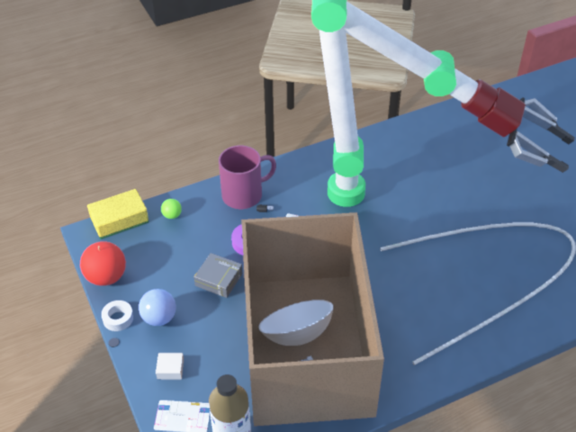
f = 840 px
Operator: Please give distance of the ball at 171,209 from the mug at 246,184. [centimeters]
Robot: 15 cm
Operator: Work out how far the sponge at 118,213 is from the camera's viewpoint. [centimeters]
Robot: 164 cm
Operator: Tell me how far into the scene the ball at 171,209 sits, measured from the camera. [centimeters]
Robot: 165 cm
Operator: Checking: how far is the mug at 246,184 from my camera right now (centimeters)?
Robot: 165 cm
